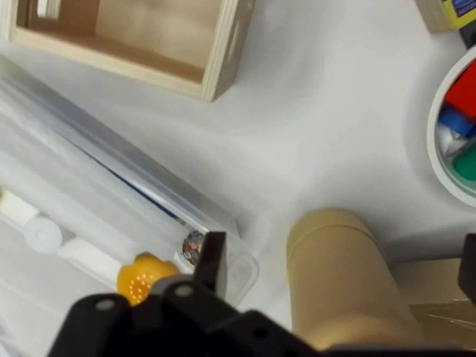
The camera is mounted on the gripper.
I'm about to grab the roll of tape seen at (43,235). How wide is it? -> It's about 3.8 centimeters across.
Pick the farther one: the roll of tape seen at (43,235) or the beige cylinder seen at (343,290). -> The roll of tape is further away.
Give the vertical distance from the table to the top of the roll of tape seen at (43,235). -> Its top is 5.6 centimeters up.
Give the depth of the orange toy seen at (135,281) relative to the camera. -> The camera is 46.4 centimeters from the orange toy seen at (135,281).
